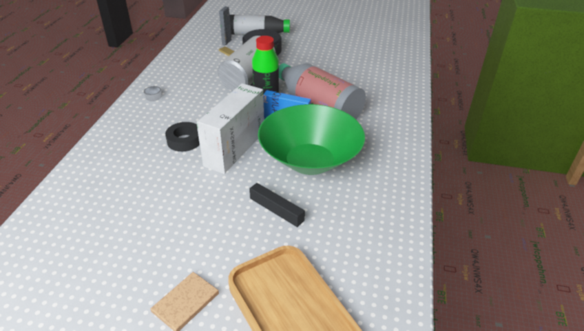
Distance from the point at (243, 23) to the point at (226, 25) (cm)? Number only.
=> 4.6
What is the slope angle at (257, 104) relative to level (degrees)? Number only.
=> 90
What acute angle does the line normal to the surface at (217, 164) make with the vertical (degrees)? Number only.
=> 90
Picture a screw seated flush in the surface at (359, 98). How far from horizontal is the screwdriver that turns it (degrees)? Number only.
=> 0
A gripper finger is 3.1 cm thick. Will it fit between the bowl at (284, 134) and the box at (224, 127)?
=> nope
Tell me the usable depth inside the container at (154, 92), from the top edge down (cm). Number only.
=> 1.1
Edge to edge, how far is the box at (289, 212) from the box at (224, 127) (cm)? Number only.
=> 6.7
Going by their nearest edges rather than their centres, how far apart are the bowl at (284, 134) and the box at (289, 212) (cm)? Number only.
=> 4.2
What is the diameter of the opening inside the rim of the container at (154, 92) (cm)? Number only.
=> 2.7
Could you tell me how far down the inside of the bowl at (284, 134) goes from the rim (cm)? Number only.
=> 4.9
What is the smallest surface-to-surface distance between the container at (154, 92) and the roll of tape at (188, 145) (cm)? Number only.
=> 11.2
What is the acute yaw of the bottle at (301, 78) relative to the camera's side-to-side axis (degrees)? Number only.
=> 45
